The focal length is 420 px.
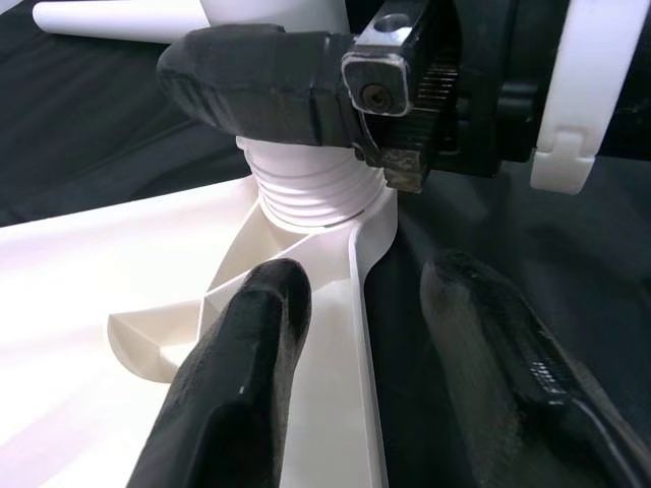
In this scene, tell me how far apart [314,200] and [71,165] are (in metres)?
0.223

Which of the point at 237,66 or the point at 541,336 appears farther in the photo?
the point at 237,66

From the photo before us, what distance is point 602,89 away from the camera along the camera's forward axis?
69mm

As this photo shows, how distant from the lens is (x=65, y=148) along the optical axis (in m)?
0.297

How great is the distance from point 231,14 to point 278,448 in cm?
9.3

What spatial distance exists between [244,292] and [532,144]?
2.53 inches

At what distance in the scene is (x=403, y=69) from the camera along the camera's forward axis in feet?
0.223

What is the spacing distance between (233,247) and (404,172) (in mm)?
89

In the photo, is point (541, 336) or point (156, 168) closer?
point (541, 336)

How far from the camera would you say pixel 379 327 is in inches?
6.38

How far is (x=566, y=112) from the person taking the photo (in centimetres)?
7.2

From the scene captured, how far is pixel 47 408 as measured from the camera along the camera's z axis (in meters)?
0.162

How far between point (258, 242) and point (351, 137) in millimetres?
86

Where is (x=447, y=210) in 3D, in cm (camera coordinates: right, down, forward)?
(5.3, -1.5, 18.9)

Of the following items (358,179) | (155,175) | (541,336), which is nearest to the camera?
(541,336)

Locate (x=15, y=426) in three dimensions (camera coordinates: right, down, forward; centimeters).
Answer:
(-12.2, 7.1, 16.1)

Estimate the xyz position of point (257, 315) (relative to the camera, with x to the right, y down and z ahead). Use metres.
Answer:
(-0.012, 0.012, 0.070)

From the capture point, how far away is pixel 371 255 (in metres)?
0.168

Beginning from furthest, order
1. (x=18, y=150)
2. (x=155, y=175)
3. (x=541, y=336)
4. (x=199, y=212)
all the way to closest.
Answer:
1. (x=18, y=150)
2. (x=155, y=175)
3. (x=199, y=212)
4. (x=541, y=336)

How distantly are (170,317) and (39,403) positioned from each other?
6.8 cm

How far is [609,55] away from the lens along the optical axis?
6.6cm

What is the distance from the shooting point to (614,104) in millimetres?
70

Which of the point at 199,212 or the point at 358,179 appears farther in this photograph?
the point at 199,212
